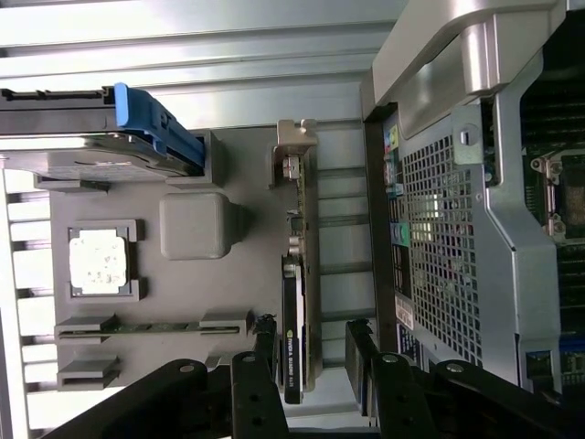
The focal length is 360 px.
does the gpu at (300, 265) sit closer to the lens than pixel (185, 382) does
no
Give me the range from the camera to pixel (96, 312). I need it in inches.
11.5 inches
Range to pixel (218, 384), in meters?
0.099 meters
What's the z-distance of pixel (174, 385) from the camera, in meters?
0.091 meters
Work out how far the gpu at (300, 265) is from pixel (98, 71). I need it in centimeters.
23.9 centimeters
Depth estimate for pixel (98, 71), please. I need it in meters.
0.298 meters
